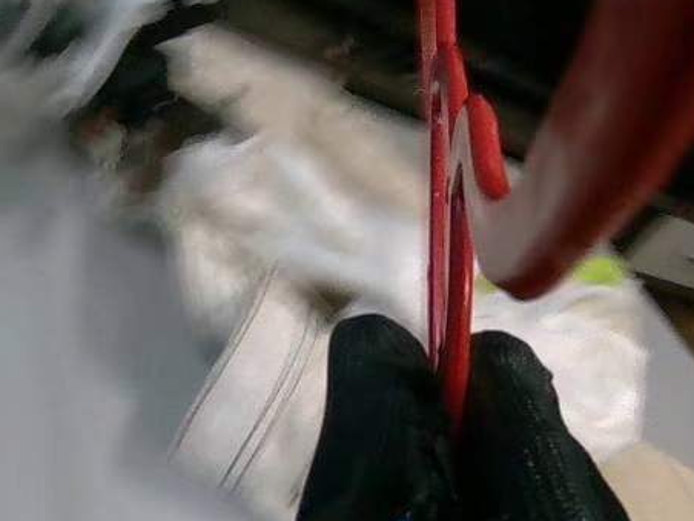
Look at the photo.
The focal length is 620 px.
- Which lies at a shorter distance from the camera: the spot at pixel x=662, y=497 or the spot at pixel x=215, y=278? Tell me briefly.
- the spot at pixel x=215, y=278
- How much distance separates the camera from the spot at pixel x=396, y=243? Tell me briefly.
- Around 0.345 m.
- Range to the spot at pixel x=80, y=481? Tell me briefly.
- Around 0.240 m.
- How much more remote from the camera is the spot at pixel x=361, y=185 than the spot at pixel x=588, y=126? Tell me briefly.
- By about 0.410 m.
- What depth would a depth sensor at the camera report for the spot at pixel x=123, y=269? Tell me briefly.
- Maybe 0.328 m.
